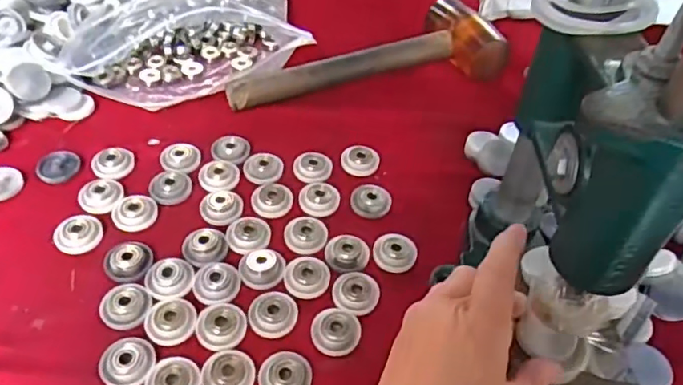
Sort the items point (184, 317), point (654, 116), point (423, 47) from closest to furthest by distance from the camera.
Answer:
point (654, 116) < point (184, 317) < point (423, 47)

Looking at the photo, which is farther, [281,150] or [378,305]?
[281,150]

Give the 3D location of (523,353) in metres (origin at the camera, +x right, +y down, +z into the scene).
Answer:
(0.106, 0.094, 0.326)

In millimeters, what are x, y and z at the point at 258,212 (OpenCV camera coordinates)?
(-69, 16, 464)

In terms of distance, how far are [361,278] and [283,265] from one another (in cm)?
6.0

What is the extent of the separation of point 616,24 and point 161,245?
0.343 m

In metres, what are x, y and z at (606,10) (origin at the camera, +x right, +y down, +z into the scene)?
(0.138, -0.095, 0.290)

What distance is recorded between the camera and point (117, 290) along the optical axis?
391 millimetres

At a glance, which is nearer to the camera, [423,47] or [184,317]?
[184,317]

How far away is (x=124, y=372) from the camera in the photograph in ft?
1.167

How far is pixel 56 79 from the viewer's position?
1.701 feet

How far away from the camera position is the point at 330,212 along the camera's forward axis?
46.8cm

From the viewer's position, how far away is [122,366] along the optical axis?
14.06 inches

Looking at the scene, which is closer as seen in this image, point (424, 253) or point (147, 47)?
point (424, 253)

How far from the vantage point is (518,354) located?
328 millimetres

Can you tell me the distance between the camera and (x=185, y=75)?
0.586 meters

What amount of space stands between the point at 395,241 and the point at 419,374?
16.6cm

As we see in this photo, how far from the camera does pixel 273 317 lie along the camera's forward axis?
390 millimetres

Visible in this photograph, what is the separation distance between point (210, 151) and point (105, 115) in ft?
0.370

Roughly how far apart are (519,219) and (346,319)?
0.471ft

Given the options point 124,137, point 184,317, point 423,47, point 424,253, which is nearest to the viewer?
point 184,317

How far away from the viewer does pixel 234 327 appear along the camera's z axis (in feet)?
1.254
